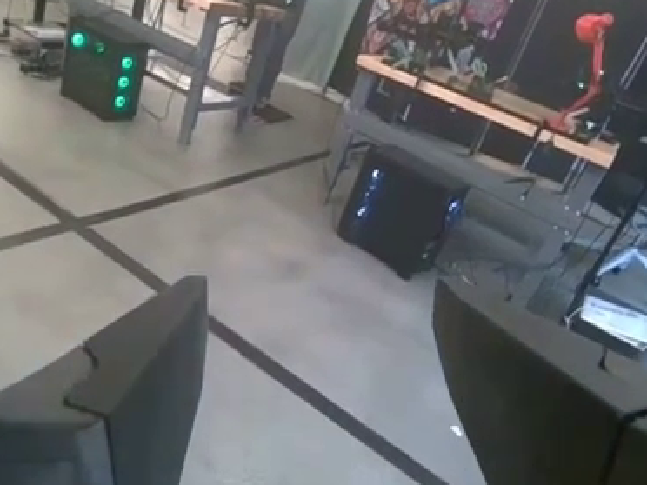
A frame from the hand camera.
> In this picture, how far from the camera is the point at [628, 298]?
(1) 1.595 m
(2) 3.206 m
(2)
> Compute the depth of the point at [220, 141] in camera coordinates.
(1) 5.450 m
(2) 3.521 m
(2)
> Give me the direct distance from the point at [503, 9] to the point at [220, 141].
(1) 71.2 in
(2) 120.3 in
(1)
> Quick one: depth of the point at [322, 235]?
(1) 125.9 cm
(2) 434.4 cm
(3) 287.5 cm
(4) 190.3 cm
(3)
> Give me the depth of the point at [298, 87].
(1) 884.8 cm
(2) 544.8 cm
(2)
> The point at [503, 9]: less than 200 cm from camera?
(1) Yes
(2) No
(2)
